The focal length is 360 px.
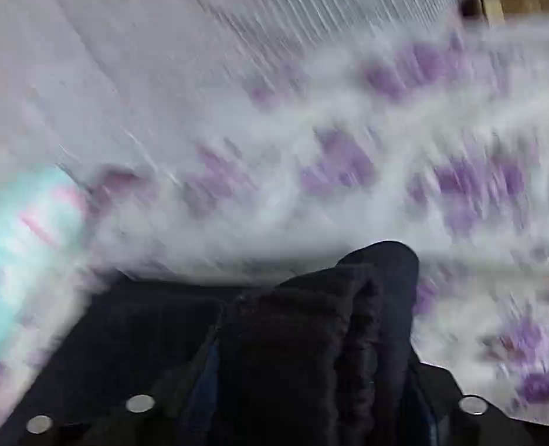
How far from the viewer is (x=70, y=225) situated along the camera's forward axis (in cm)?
41.6

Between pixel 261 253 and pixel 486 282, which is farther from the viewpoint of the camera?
pixel 261 253

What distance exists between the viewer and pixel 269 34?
251mm

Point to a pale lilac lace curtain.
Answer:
(85, 38)

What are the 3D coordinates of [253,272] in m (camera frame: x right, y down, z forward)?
(-0.013, 0.029, 0.213)

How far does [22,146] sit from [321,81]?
0.455 meters

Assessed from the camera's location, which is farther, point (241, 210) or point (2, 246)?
point (2, 246)

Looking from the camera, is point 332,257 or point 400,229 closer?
point 400,229

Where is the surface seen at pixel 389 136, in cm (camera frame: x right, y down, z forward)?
(6.0, -4.7, 18.3)

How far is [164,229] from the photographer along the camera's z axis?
293 millimetres

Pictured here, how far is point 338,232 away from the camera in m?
0.181

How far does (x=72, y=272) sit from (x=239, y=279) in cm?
27.7

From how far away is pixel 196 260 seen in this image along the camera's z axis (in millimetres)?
249

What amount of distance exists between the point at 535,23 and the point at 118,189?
0.472m

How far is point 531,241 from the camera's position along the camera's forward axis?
0.123m

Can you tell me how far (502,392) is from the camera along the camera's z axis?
0.108 metres

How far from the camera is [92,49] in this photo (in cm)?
32.8

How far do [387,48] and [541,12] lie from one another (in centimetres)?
12.3
